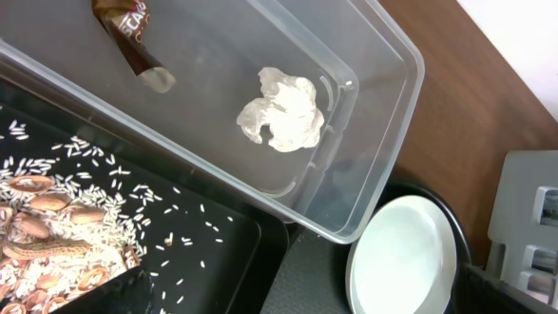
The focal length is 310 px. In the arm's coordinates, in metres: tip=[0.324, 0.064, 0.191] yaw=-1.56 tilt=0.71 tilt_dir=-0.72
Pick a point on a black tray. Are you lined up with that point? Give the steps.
Black tray: pixel (224, 288)
Spot straight below the gripper: (189, 218)
Error right in the image ~ 0.033 m
Error up in the image ~ -0.066 m
Image right, in the arm's axes = (cos(yaw), sin(yaw)) = (cos(-1.56), sin(-1.56)) = (0.011, -1.000)
Image up, in the arm's axes = (-sin(yaw), cos(yaw)) = (1.000, 0.011)
Move = error right * image right + error up * image up = 0.033 * (0.011, -1.000) + (-0.066) * (1.000, 0.011) = (-0.066, -0.034) m
Goal = tip + move = (0.324, 0.064) + (-0.066, -0.034) = (0.258, 0.030) m
Distance to move = sqrt((-0.066)**2 + (-0.034)**2) = 0.074 m
Lined up (within 0.02 m)? 0.074 >= 0.02, so no
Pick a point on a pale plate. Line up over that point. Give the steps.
Pale plate: pixel (402, 256)
Spot straight below the gripper: (189, 218)
Error right in the image ~ 0.266 m
Error up in the image ~ -0.061 m
Image right, in the arm's axes = (cos(yaw), sin(yaw)) = (cos(-1.56), sin(-1.56)) = (0.011, -1.000)
Image up, in the arm's axes = (-sin(yaw), cos(yaw)) = (1.000, 0.011)
Move = error right * image right + error up * image up = 0.266 * (0.011, -1.000) + (-0.061) * (1.000, 0.011) = (-0.058, -0.267) m
Goal = tip + move = (0.324, 0.064) + (-0.058, -0.267) = (0.266, -0.203) m
Distance to move = sqrt((-0.058)**2 + (-0.267)**2) = 0.273 m
Lined up already (within 0.02 m)? 0.273 >= 0.02, so no
